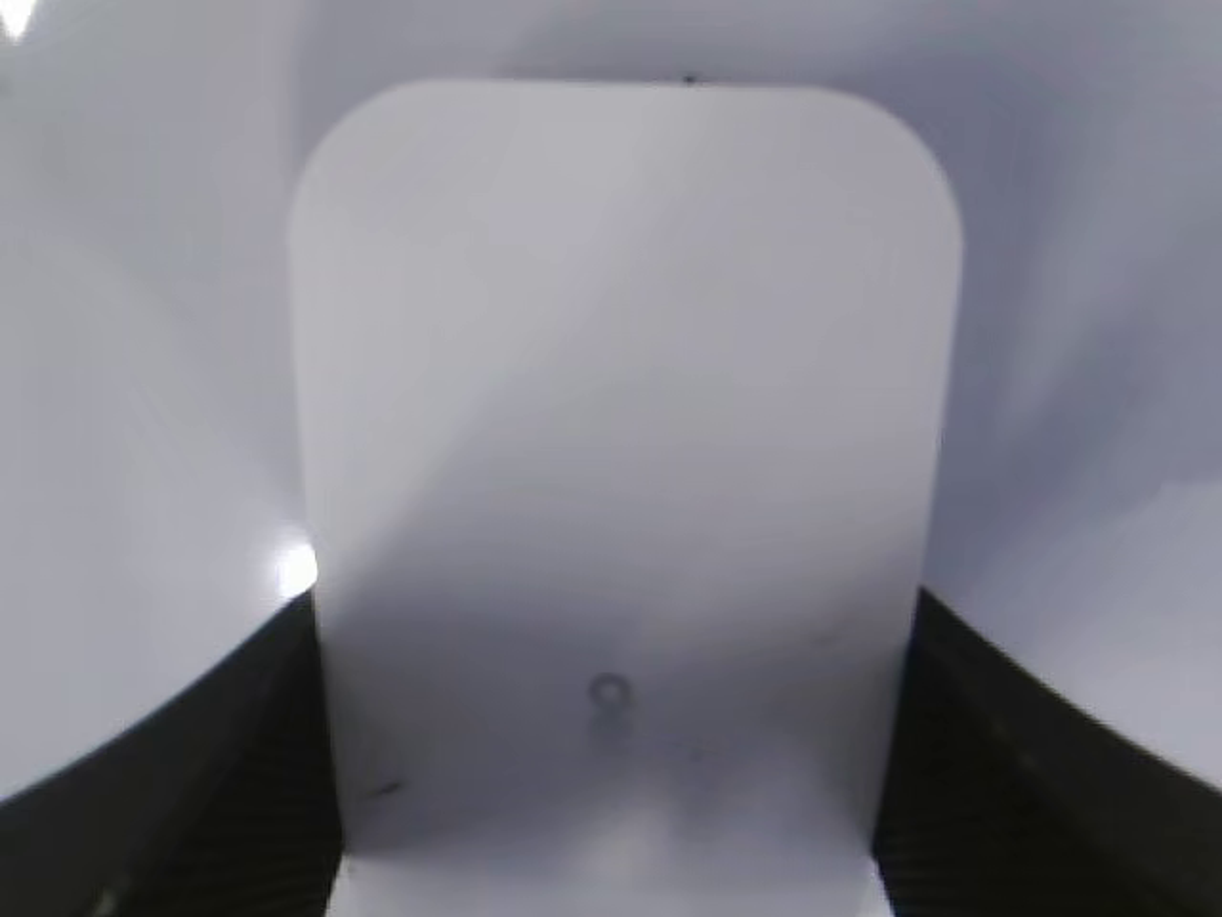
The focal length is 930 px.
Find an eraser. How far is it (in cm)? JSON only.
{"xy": [621, 440], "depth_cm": 9.0}
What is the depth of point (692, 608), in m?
0.10
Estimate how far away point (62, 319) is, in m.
0.13
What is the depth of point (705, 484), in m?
0.09
